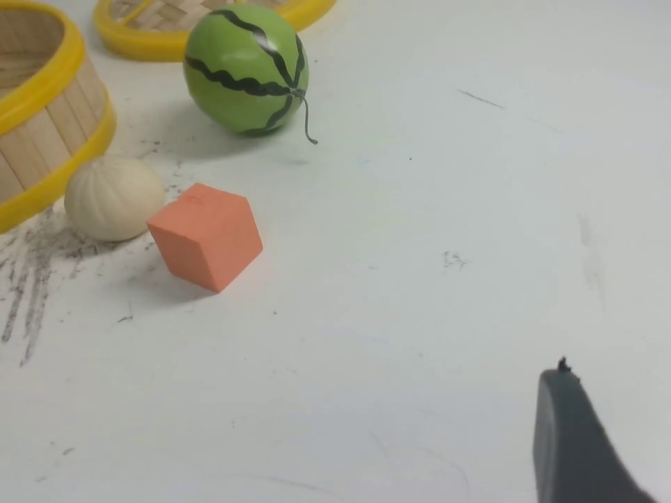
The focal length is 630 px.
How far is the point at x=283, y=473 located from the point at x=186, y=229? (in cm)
My estimate is 12.3 cm.

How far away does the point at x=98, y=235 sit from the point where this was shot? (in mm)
Close to 352 mm.

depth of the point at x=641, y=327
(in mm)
Its depth is about 248 mm.

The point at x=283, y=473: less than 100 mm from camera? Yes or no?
No

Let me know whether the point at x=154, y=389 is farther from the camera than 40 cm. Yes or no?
No

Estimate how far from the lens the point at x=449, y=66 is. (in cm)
Somewhere near 43.4 cm.

